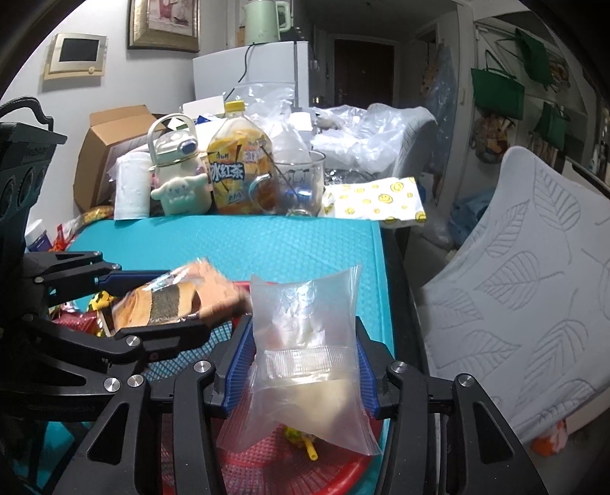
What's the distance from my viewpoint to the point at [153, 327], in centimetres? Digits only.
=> 9.7
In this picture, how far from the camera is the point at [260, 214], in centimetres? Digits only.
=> 35.4
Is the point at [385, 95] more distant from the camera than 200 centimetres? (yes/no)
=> Yes
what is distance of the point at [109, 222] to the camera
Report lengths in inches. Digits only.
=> 14.7
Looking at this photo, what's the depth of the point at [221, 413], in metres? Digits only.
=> 0.062
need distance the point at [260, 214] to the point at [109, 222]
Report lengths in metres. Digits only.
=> 0.345
